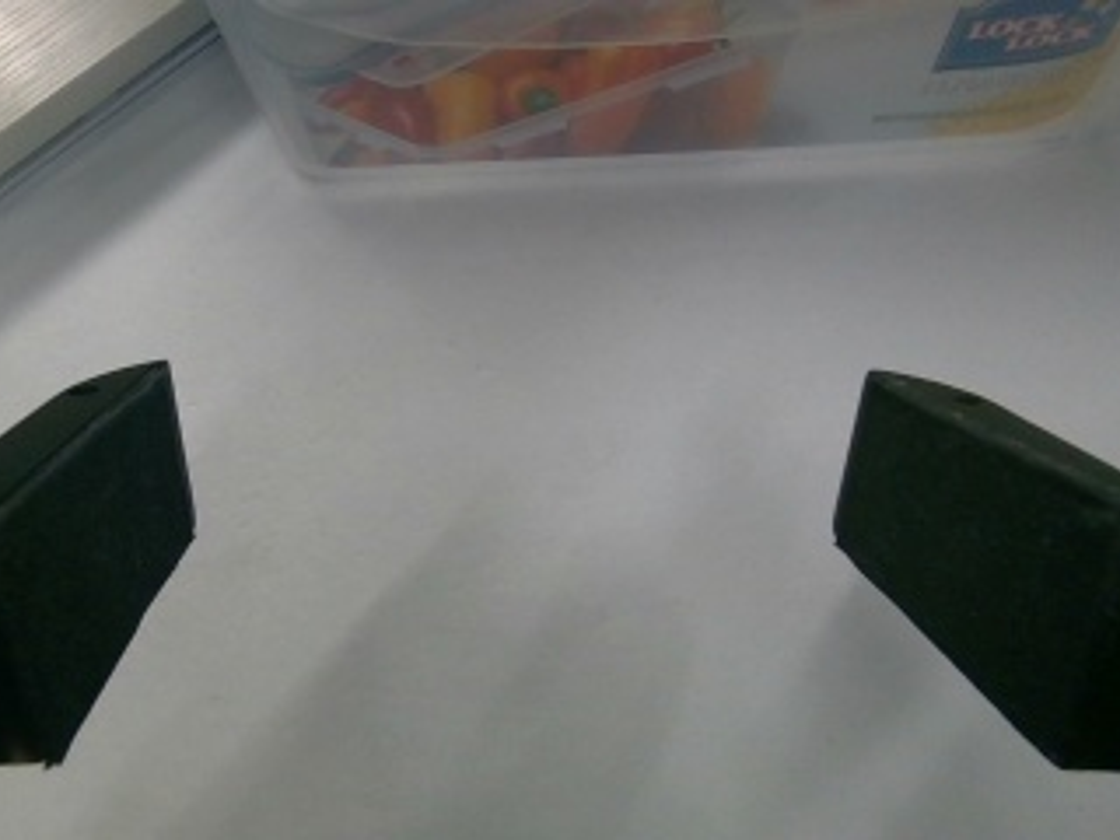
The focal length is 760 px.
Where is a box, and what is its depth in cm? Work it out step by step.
Position in the image: (439, 78)
Endpoints: (253, 87), (1093, 87)
Apparent size = 1093 - 253 = 840 px
Physical size ≈ 17.8 cm
Distance from the camera = focal length · physical size / apparent size = 760 · 17.8 / 840 = 16.1 cm
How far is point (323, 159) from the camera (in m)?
0.180
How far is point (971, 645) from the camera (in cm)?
7.8
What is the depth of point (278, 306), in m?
0.171
